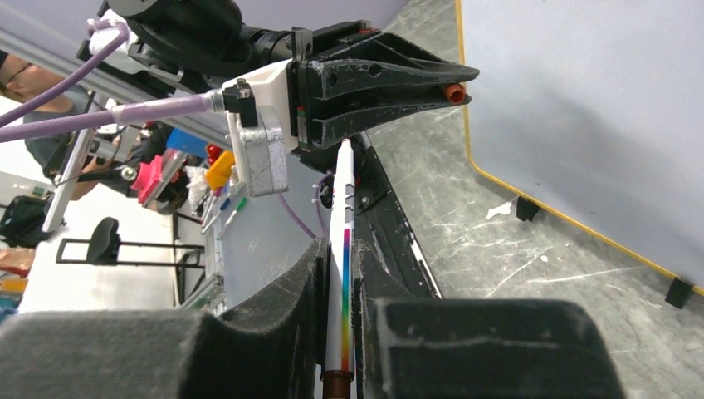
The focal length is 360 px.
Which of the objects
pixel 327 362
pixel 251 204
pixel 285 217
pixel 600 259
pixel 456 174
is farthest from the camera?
pixel 251 204

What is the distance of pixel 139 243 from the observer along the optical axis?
2558 mm

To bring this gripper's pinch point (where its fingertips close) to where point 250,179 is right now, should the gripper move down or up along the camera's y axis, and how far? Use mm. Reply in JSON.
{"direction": "up", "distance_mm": 29}

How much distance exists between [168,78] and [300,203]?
1.562 ft

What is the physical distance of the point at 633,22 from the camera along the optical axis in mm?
244

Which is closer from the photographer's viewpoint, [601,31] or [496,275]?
[601,31]

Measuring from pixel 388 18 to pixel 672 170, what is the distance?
651 millimetres

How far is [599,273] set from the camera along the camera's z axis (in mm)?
373

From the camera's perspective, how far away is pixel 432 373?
3.0 cm

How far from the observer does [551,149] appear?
0.358 metres

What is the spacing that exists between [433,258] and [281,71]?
1.208 ft

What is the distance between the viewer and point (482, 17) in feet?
1.138

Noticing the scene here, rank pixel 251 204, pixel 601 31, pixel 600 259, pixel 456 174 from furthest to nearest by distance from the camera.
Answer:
pixel 251 204 > pixel 456 174 > pixel 600 259 > pixel 601 31

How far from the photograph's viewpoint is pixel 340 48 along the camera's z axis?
239 mm

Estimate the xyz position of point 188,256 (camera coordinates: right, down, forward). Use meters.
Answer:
(-1.336, 0.457, 2.808)

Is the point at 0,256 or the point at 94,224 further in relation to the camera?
the point at 94,224

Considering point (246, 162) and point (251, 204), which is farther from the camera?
point (251, 204)

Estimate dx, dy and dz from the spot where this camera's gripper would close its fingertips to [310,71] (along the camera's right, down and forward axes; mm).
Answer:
(-23, -94, 65)

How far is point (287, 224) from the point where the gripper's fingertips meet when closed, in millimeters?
635

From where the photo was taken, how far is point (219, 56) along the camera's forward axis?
0.253 meters

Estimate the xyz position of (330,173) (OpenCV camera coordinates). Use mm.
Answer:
(-53, -47, 696)

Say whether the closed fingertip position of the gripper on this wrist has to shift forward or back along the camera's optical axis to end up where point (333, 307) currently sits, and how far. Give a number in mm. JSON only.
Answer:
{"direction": "back", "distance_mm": 32}

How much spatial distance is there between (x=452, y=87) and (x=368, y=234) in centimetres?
38.2

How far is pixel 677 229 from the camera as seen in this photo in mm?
291

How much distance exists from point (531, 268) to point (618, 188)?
5.48 inches

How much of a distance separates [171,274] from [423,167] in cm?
274.5

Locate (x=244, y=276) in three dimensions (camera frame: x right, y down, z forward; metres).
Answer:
(-0.260, 0.178, 0.819)
